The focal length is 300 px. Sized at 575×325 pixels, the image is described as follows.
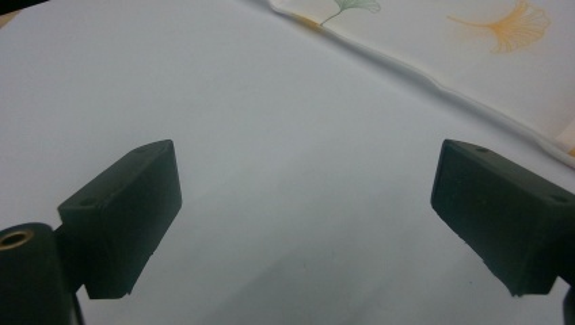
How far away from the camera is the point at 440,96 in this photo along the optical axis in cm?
18.4

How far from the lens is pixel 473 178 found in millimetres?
79

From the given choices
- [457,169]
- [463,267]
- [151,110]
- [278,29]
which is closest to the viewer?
[457,169]

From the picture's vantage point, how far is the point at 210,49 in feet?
0.80

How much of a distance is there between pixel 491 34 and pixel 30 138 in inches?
12.85

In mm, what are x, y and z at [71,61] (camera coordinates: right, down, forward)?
(-185, -87, 249)

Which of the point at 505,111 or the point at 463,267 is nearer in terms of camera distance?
the point at 463,267

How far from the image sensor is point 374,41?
0.22 metres

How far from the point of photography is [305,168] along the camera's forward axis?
0.525 feet

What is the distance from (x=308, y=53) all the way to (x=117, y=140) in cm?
14.9

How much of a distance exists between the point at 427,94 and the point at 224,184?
0.14 meters

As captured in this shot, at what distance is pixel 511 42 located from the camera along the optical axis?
0.662 feet

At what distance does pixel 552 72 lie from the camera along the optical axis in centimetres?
18.2

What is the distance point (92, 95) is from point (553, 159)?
0.959 feet

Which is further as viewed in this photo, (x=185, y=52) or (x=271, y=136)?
(x=185, y=52)

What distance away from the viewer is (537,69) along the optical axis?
184 millimetres

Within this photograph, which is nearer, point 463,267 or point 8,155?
point 463,267

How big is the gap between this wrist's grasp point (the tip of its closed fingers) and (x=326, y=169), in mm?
54

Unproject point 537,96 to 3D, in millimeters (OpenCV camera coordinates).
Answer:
(145, -38, 170)

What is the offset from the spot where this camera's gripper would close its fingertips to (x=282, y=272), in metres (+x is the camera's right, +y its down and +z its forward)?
(-0.007, 0.052, 0.019)

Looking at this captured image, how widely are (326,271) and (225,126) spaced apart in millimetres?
108

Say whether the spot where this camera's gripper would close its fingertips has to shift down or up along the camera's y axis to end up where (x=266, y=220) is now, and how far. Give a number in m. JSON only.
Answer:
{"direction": "down", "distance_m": 0.033}

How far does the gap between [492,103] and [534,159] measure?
0.04 m

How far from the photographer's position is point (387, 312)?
0.11m

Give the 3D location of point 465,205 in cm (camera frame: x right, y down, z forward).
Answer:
(5.0, 1.2, 8.2)

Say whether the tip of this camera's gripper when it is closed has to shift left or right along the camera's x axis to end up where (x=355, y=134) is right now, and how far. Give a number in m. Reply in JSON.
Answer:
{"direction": "right", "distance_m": 0.035}

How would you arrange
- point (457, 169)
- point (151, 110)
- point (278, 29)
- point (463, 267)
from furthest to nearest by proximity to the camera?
point (278, 29)
point (151, 110)
point (463, 267)
point (457, 169)
